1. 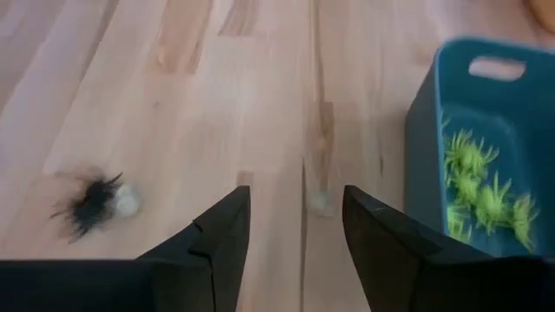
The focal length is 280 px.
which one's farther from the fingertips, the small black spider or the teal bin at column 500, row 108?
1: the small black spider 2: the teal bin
2
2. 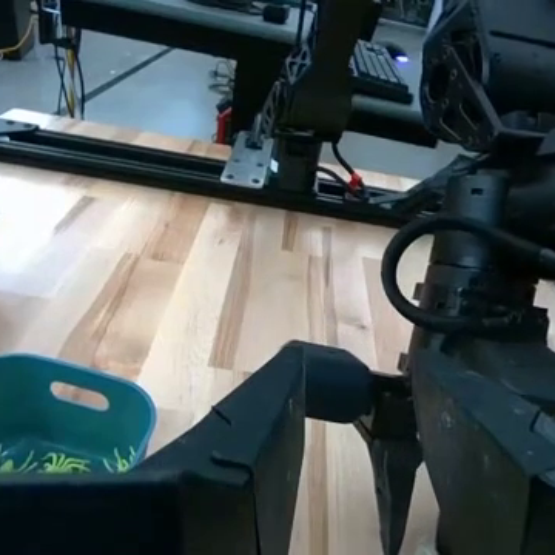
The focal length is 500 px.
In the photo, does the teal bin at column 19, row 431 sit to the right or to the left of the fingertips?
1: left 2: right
1
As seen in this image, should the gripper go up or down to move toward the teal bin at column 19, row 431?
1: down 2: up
1
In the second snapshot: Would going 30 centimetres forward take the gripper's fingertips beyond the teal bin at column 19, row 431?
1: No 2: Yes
2
